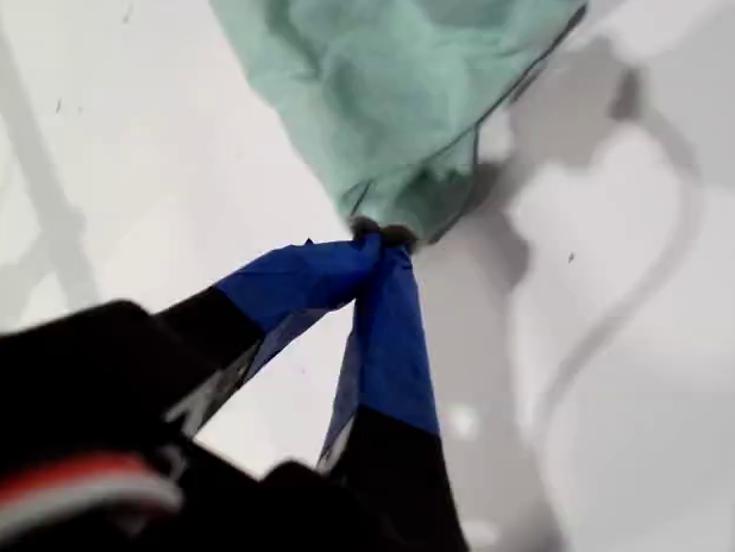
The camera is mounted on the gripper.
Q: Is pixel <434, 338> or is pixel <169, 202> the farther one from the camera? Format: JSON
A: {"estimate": "pixel <169, 202>"}
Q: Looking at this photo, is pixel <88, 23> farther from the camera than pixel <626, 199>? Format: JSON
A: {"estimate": true}
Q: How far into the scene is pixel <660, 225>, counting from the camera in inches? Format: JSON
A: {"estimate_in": 10.3}
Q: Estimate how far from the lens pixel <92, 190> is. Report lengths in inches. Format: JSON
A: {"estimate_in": 14.7}
